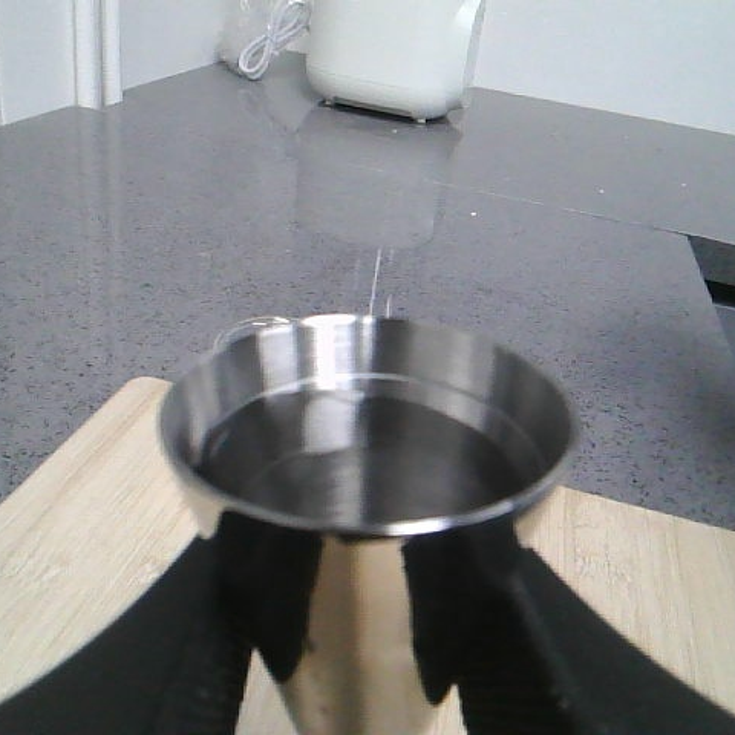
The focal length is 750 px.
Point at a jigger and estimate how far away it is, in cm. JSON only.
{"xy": [362, 458], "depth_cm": 10.9}
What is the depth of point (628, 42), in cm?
113.5
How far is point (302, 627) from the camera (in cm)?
7.8
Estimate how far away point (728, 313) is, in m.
0.732
